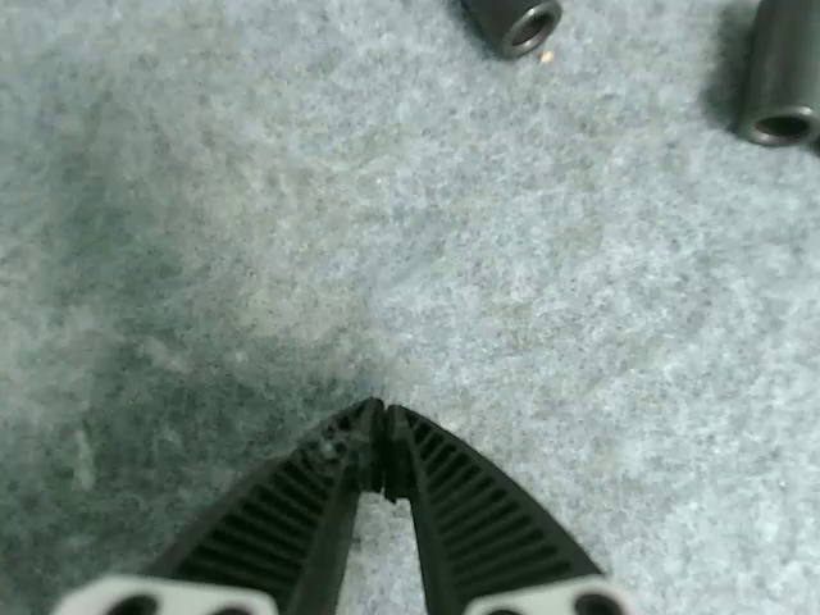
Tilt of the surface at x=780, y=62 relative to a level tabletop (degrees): 46 degrees
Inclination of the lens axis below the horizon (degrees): 82 degrees
